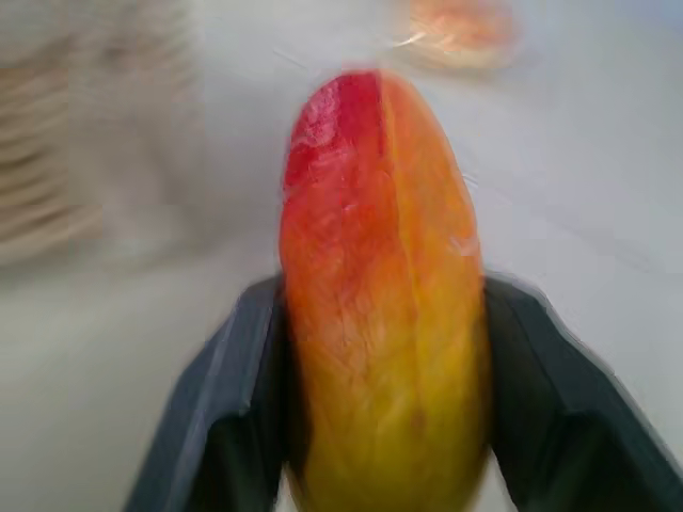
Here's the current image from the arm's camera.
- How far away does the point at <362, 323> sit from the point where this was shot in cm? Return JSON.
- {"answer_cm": 6.2}
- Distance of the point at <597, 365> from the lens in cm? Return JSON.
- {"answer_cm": 6.0}
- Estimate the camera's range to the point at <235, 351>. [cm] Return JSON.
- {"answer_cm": 6.1}
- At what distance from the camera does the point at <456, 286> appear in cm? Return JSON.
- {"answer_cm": 6.7}
